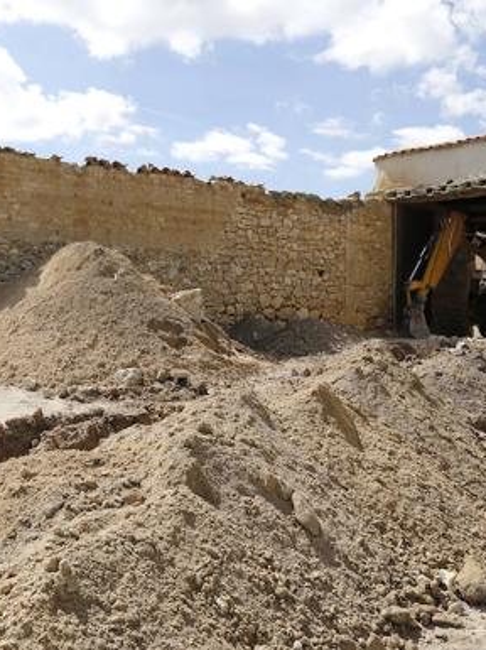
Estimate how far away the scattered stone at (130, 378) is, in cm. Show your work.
Edges: (113, 380), (144, 375)
Actual size ≈ 31.3 cm
Apparent size = √((144 − 113)² + (380 − 375)²) = 31 px
Focal length ≈ 720 px
Distance = focal length × actual size ÷ apparent size = 720 × 31.3 ÷ 31 = 727.0 cm
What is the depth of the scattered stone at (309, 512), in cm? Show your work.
Edges: (293, 492), (319, 537)
Actual size ≈ 26.8 cm
Apparent size = √((319 − 293)² + (537 − 492)²) = 52 px
Distance = focal length × actual size ÷ apparent size = 720 × 26.8 ÷ 52 = 371.1 cm
